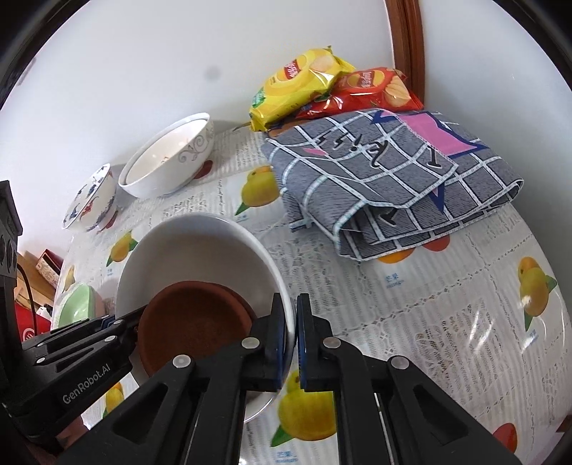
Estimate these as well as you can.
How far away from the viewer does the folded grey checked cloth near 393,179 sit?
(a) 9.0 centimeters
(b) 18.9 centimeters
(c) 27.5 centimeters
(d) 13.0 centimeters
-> b
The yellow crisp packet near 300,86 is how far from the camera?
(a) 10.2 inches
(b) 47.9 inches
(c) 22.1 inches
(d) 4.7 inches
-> a
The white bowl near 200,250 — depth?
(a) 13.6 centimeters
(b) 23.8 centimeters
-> a
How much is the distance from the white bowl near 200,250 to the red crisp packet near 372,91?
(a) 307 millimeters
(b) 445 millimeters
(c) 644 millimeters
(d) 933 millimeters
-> a
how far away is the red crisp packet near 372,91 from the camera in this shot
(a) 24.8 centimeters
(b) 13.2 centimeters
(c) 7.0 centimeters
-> a
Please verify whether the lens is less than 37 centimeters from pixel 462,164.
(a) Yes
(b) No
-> a
